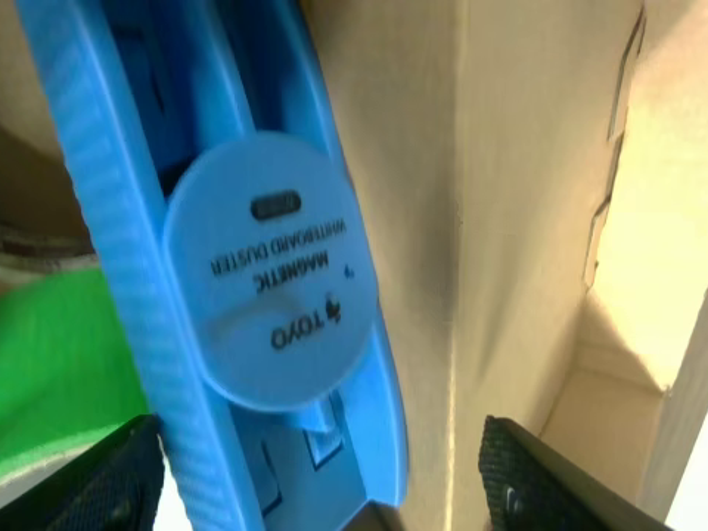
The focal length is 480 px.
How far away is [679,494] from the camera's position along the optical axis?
47.2 centimetres

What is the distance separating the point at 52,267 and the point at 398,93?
0.337 ft

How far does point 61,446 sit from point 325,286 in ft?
0.204

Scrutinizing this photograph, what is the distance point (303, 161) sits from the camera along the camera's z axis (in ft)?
0.321

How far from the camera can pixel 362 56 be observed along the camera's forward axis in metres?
0.089

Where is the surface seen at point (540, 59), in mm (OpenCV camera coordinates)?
(36, -40, 94)

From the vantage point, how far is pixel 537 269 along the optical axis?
130 mm

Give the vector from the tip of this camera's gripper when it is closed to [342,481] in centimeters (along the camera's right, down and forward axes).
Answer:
(0.3, 2.1, 2.8)

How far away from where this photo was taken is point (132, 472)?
7.9cm

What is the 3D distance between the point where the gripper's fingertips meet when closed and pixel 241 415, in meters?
0.017

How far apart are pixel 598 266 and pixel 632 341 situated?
0.121 ft

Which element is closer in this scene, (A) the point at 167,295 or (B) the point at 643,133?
(A) the point at 167,295

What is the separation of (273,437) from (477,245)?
0.197 feet

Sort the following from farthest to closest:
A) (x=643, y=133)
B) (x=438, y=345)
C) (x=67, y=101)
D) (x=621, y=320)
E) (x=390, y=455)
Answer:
1. (x=621, y=320)
2. (x=643, y=133)
3. (x=390, y=455)
4. (x=438, y=345)
5. (x=67, y=101)

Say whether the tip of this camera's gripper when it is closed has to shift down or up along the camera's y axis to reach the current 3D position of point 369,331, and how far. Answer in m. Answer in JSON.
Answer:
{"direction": "up", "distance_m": 0.020}

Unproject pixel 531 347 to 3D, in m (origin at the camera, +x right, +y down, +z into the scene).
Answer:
(0.053, 0.024, 0.146)

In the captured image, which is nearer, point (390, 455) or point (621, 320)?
point (390, 455)

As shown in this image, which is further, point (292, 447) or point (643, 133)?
point (643, 133)

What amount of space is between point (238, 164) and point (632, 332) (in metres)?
0.189

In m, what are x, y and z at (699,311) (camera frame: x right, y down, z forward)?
(0.133, 0.018, 0.191)

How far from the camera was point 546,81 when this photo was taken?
10.0 centimetres

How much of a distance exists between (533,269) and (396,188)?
54mm

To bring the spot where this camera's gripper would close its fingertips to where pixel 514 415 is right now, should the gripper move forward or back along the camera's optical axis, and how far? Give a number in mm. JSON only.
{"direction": "forward", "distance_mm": 51}

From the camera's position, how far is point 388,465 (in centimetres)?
12.2

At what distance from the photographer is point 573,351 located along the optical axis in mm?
215

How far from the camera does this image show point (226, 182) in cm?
8.4

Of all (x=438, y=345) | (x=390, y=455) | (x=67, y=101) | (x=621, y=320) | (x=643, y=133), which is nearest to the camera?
(x=67, y=101)
